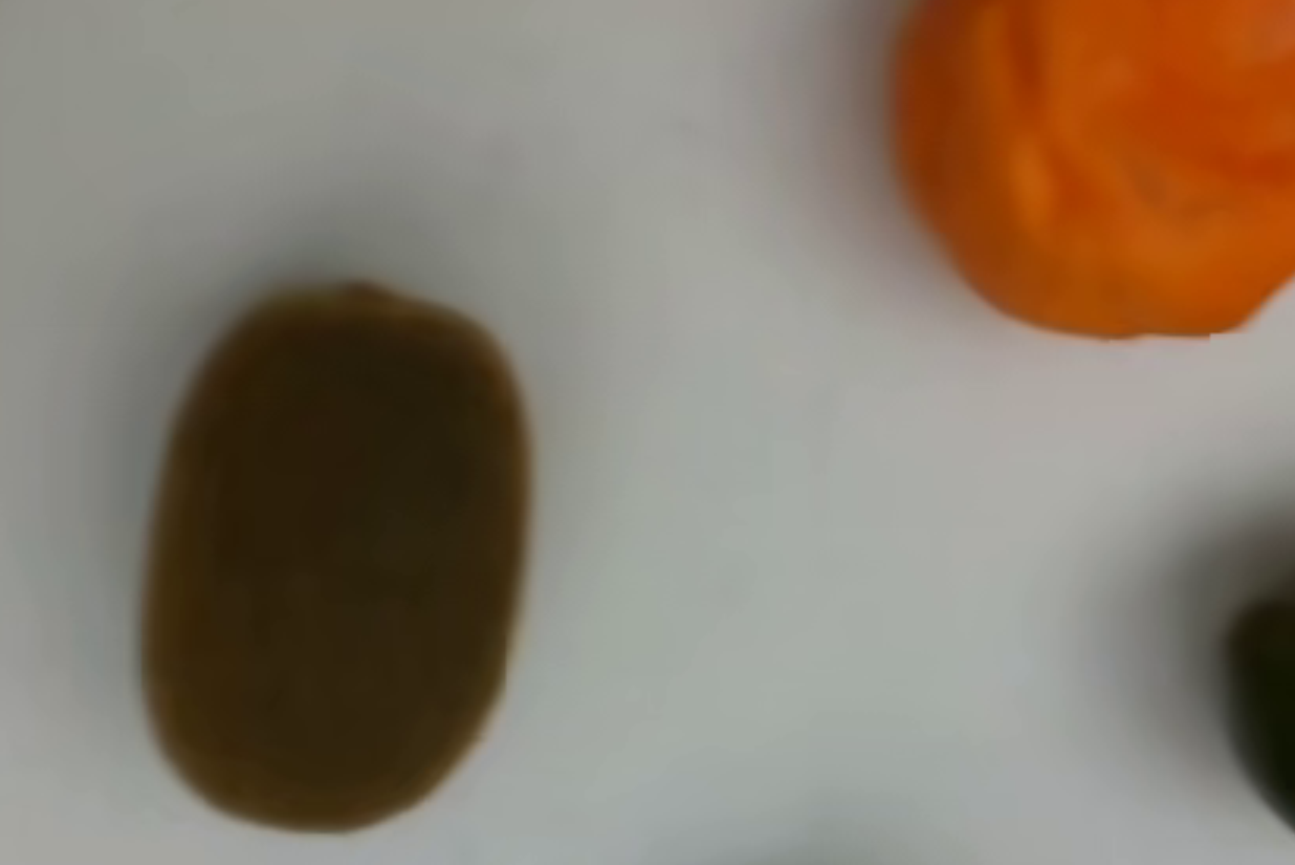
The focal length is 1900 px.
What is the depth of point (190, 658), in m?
0.236
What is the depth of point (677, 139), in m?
0.278
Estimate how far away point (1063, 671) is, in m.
0.302
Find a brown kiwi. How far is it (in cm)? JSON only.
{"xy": [344, 492], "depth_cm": 23.0}
